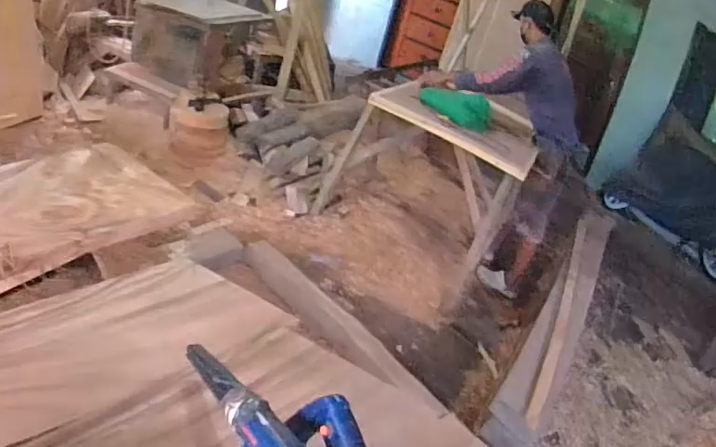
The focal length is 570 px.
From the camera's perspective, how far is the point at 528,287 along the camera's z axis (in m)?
3.49

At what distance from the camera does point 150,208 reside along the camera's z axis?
122.0cm

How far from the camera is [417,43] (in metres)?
6.59

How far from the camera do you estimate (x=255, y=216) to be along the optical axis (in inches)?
121.90

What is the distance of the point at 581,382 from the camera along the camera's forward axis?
9.375 feet

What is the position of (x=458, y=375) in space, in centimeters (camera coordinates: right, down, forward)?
(52.0, 71.1, 271.6)

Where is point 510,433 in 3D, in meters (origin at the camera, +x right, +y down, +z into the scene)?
(0.670, 0.805, 2.171)

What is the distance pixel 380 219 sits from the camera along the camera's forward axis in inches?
132.17

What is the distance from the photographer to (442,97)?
290.2cm

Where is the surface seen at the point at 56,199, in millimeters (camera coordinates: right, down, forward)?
(-679, -66, 1170)

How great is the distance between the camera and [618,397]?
2920mm

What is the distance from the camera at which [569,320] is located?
2.96m
